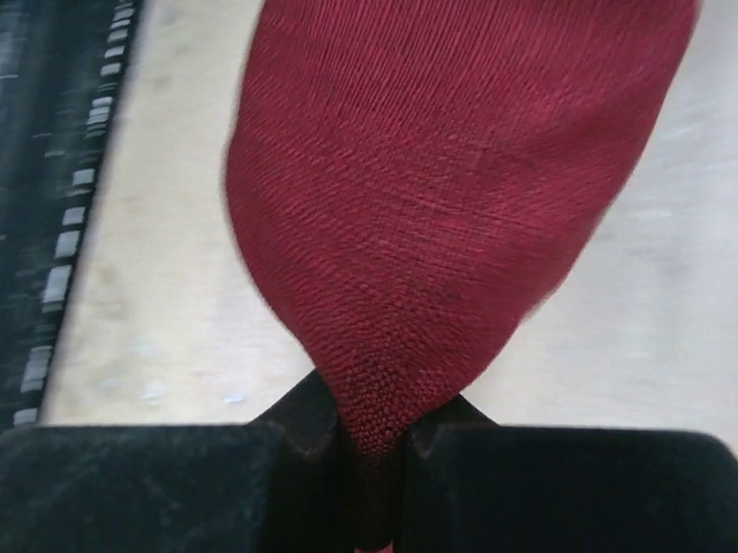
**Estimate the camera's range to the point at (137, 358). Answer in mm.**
253 mm

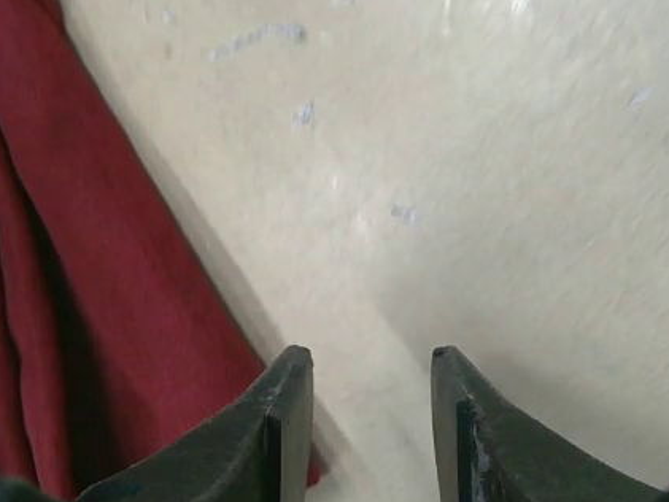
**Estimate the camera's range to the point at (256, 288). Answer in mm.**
192 mm

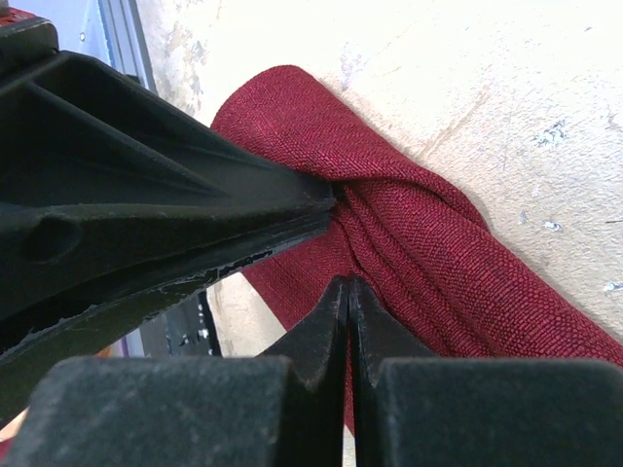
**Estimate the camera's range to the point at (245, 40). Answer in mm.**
228 mm

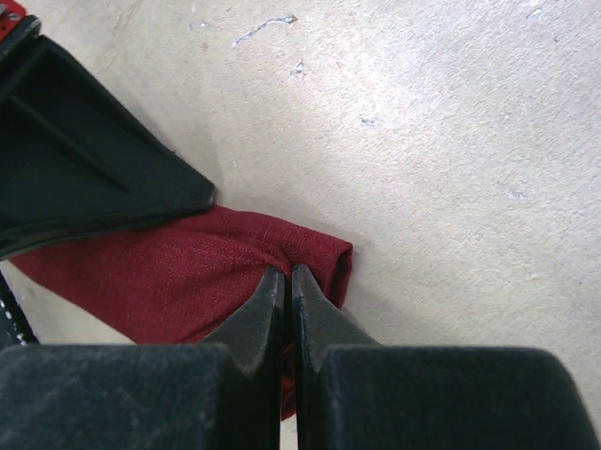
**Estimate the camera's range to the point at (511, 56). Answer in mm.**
129 mm

